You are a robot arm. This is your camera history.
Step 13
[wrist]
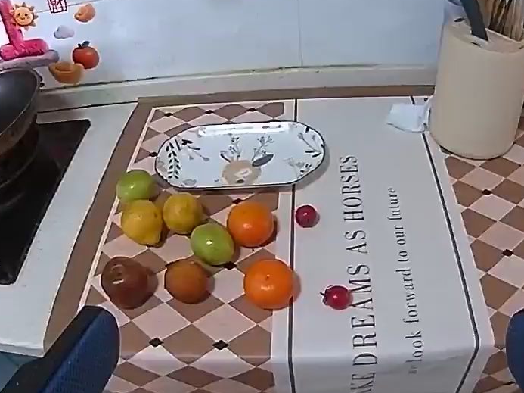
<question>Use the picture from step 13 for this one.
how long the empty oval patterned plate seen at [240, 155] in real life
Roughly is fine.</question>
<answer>287 millimetres</answer>
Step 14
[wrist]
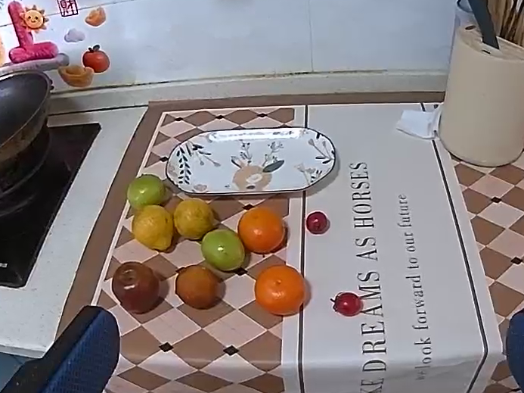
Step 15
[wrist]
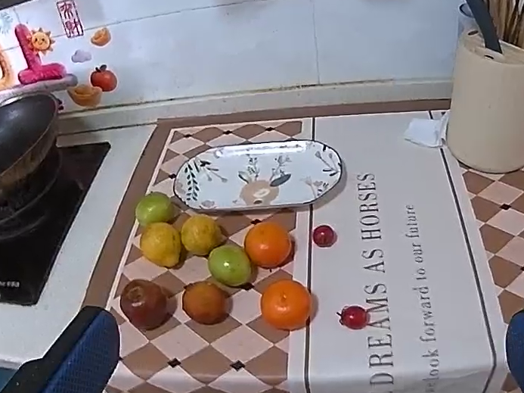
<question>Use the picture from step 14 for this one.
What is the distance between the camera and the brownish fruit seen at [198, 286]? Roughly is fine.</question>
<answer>554 millimetres</answer>
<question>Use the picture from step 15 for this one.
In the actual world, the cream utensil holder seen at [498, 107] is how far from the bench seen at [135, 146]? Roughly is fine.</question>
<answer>679 millimetres</answer>
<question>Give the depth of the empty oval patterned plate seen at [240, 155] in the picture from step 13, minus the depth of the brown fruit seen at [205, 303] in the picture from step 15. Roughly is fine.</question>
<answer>217 millimetres</answer>
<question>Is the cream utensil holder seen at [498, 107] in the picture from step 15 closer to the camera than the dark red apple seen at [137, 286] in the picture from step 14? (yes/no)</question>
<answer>no</answer>
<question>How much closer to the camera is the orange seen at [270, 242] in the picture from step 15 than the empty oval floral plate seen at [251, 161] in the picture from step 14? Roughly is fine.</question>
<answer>150 millimetres</answer>
